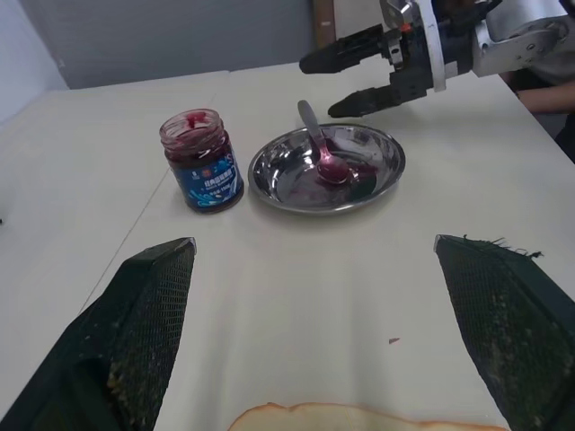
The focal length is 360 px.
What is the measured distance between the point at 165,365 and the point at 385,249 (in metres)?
0.211

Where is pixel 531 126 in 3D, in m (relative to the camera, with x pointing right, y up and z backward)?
(0.242, 0.095, -0.348)

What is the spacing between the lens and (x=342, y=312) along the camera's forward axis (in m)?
0.229

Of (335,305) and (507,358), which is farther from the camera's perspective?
(335,305)

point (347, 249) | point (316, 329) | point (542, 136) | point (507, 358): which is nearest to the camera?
point (507, 358)

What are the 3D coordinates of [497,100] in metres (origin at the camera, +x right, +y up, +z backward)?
(0.237, 0.137, -0.397)

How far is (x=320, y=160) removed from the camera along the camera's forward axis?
0.341 meters

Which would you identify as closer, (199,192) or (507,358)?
(507,358)

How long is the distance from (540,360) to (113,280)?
7.9 cm

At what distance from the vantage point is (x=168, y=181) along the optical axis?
38.3cm

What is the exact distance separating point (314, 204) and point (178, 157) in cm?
12.0

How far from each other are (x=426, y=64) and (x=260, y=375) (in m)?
0.273

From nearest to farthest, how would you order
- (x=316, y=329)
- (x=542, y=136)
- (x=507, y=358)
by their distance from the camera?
(x=507, y=358)
(x=316, y=329)
(x=542, y=136)

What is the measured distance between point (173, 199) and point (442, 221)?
249mm

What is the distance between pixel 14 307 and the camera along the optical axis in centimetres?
27.9

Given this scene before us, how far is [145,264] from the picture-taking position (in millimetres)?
74

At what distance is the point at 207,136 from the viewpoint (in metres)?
0.287

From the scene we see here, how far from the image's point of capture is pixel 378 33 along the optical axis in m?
0.299

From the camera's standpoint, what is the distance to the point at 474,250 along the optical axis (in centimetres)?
8.1

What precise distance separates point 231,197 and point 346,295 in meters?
0.145

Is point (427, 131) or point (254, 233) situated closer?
point (254, 233)

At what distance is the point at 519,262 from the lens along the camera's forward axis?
0.233 ft

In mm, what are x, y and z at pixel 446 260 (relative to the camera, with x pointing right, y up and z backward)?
(43, -11, -95)
